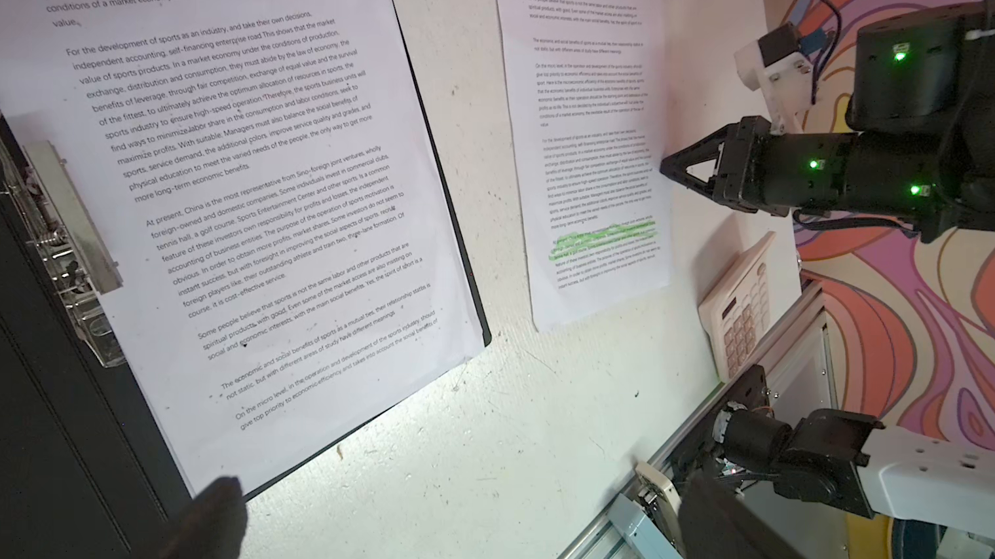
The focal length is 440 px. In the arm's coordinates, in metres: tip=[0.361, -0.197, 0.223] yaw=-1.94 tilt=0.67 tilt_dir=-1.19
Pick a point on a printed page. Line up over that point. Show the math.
Printed page: at (580, 10)
Where the gripper would land: (279, 336)
Offset right in the picture ≈ 0.254 m
Offset up in the picture ≈ 0.247 m
Picture right, in the arm's axes = (cos(yaw), sin(yaw)) = (cos(-1.94), sin(-1.94)) = (-0.361, -0.933)
Picture up, in the arm's axes = (-sin(yaw), cos(yaw)) = (0.933, -0.361)
Move = offset right × picture right + offset up × picture up = 0.254 × (-0.361, -0.933) + 0.247 × (0.933, -0.361) = (0.139, -0.326) m
Goal = tip + move = (0.361, -0.197) + (0.139, -0.326) = (0.500, -0.523) m
Length of the move = √(0.139² + (-0.326)²) = 0.354 m
Already lined up (within 0.02 m)? 0.354 ≥ 0.02, so no
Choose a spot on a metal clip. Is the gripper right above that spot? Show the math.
Metal clip: at (65, 239)
Where the gripper would land: (279, 336)
Offset right in the picture ≈ -0.100 m
Offset up in the picture ≈ 0.056 m
Picture right, in the arm's axes = (cos(yaw), sin(yaw)) = (cos(-1.94), sin(-1.94)) = (-0.361, -0.933)
Picture up, in the arm's axes = (-sin(yaw), cos(yaw)) = (0.933, -0.361)
Move = offset right × picture right + offset up × picture up = -0.100 × (-0.361, -0.933) + 0.056 × (0.933, -0.361) = (0.088, 0.073) m
Goal = tip + move = (0.361, -0.197) + (0.088, 0.073) = (0.449, -0.124) m
Length of the move = √(0.088² + 0.073²) = 0.114 m
Lined up (within 0.02 m)? 0.114 ≥ 0.02, so no
